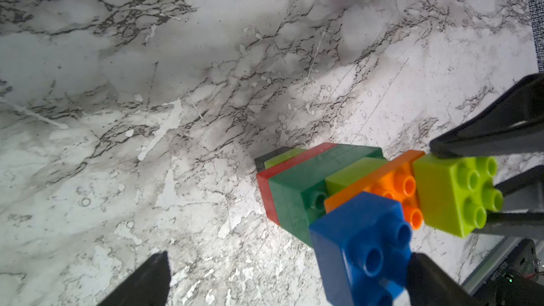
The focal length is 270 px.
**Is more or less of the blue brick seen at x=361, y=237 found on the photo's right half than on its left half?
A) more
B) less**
A) more

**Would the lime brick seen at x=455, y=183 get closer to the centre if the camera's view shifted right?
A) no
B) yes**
B) yes

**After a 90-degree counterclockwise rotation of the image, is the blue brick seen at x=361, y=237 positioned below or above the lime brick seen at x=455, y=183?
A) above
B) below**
B) below

